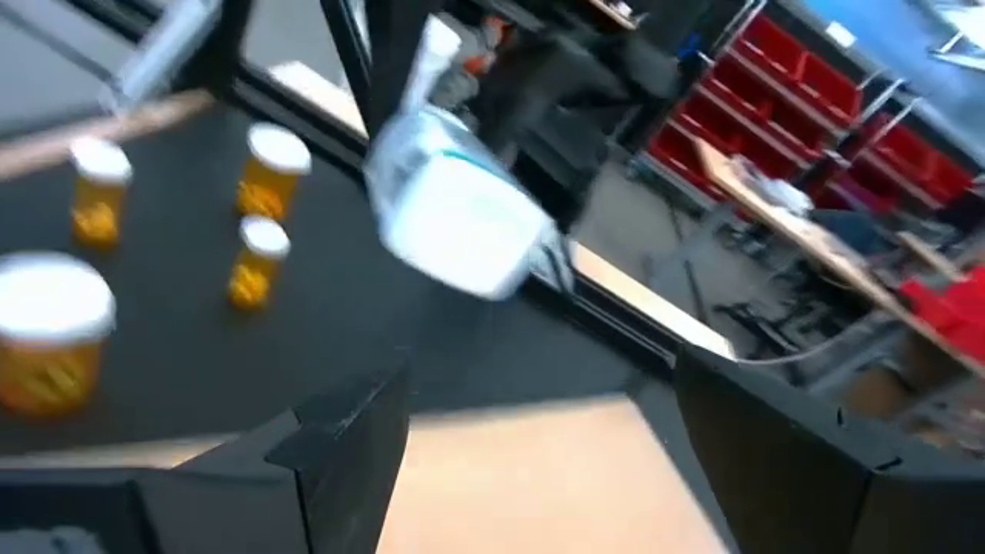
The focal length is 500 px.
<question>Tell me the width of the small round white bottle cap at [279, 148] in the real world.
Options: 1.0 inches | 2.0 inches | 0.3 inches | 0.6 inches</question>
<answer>2.0 inches</answer>
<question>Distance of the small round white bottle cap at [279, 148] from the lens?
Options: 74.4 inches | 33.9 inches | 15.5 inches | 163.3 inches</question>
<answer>15.5 inches</answer>
